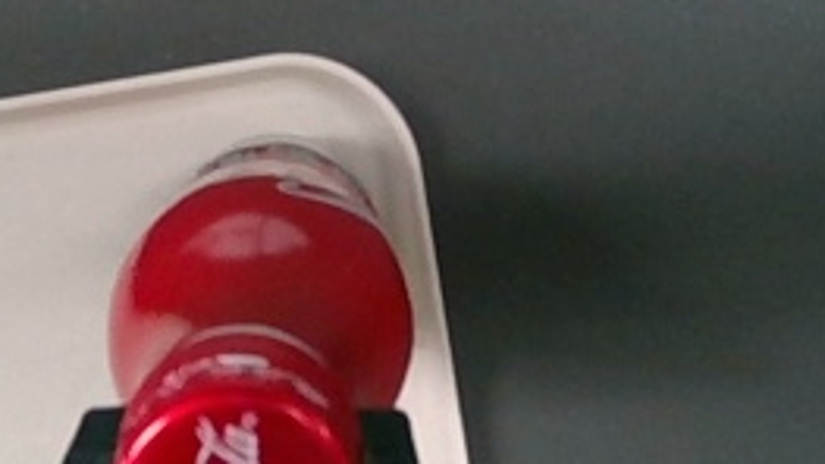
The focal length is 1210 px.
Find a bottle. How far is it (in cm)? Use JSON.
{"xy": [252, 343], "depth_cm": 13.4}
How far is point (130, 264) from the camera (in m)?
0.18
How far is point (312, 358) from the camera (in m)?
0.14
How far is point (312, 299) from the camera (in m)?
0.17
